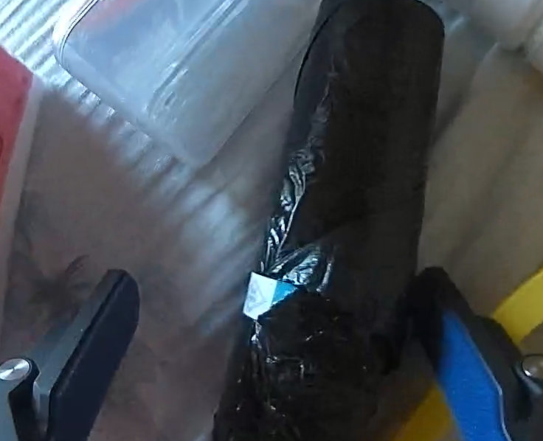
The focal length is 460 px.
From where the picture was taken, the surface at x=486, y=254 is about 11.7 cm away.
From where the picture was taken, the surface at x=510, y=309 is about 10.3 cm away.
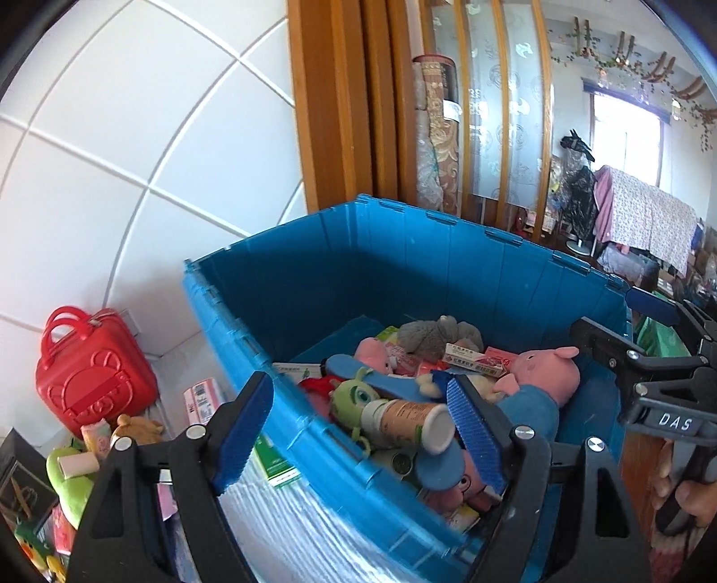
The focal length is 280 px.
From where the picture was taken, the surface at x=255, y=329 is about 51.8 cm away.
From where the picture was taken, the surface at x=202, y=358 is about 62.3 cm away.
